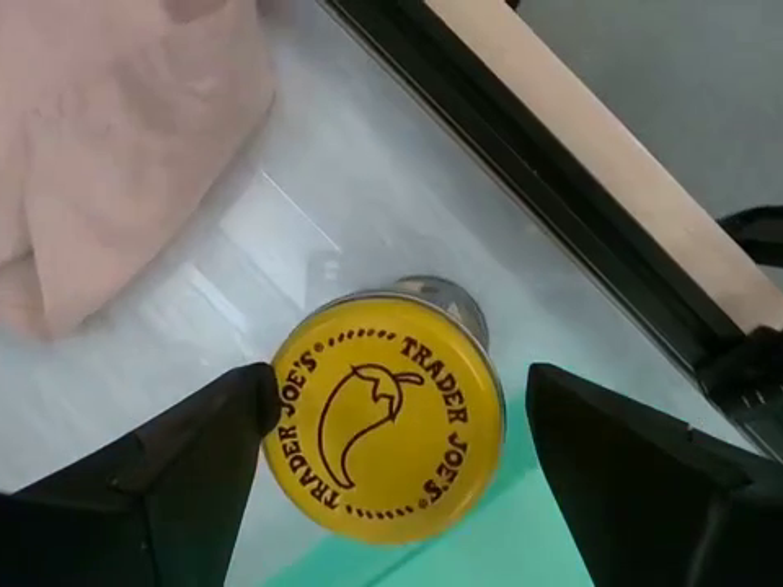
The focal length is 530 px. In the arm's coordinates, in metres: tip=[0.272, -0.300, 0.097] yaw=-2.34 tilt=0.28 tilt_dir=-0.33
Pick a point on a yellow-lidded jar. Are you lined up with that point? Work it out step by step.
Yellow-lidded jar: at (384, 414)
Spot straight below the gripper: (401, 385)
Gap right in the image ≈ -0.003 m
Gap up in the image ≈ -0.003 m
Image right, in the arm's axes = (cos(yaw), sin(yaw)) = (cos(-2.34), sin(-2.34)) = (-0.696, -0.718)
Image up, in the arm's axes = (-sin(yaw), cos(yaw)) = (0.718, -0.696)
Move = gap right × image right + gap up × image up = -0.003 × (-0.696, -0.718) + (-0.003) × (0.718, -0.696) = (0.000, 0.004) m
New position = tip + move = (0.272, -0.300) + (0.000, 0.004) = (0.272, -0.296) m
Length of the move = √(0.000² + 0.004²) = 0.004 m
Lined up (within 0.02 m)? 0.004 < 0.02, so yes
